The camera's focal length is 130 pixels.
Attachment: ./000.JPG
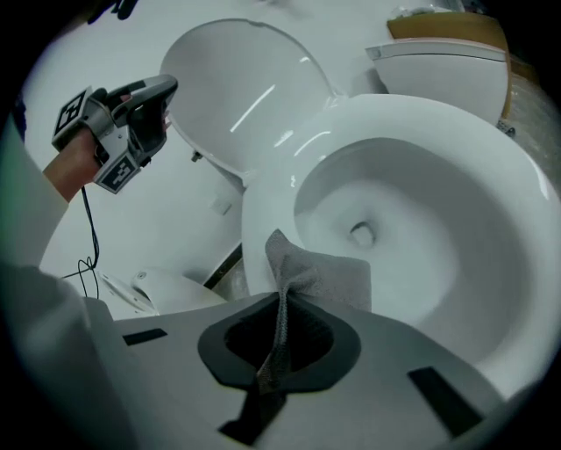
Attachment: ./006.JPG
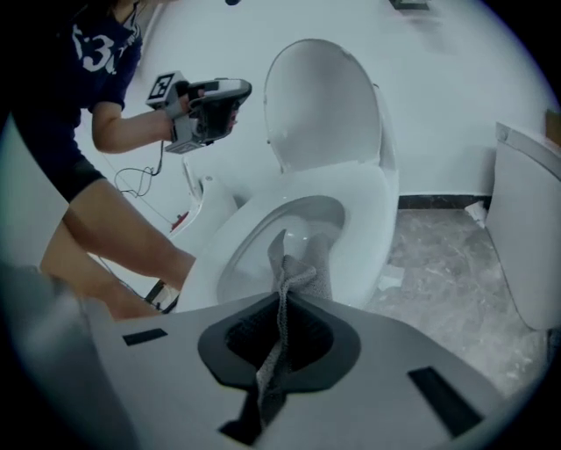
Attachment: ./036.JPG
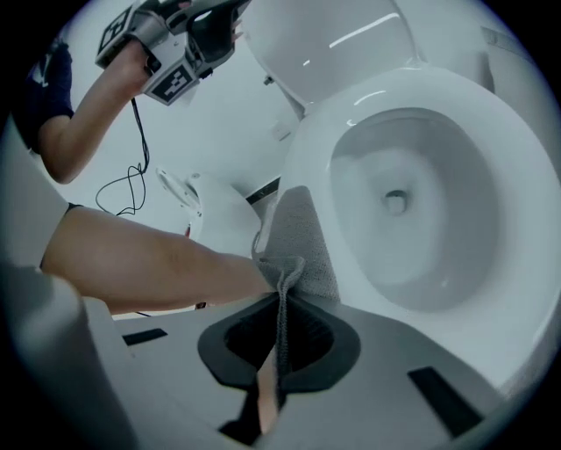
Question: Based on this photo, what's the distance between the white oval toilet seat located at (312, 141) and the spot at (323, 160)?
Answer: 5.0 centimetres

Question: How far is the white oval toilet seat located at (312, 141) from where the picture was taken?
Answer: 22.1 centimetres

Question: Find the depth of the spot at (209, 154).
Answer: 80.4 centimetres

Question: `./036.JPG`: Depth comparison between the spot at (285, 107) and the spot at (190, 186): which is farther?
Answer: The spot at (190, 186)

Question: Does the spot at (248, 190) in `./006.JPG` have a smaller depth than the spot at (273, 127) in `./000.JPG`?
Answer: No

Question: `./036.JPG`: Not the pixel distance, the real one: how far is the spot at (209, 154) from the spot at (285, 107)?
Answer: 60.5 centimetres

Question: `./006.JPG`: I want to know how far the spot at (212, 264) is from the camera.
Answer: 24.0 centimetres

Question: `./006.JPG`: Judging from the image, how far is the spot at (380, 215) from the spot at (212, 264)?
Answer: 29.3 centimetres

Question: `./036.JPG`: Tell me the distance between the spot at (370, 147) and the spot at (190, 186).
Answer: 87.0 centimetres

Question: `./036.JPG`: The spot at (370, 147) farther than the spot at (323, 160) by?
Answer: 6.8 centimetres

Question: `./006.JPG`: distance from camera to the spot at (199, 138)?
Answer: 19.1 centimetres

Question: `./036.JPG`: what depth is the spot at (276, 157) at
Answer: 83.3 centimetres

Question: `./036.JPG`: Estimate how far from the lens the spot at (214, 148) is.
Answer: 77.2 centimetres

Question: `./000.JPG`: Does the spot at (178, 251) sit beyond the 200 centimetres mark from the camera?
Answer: No

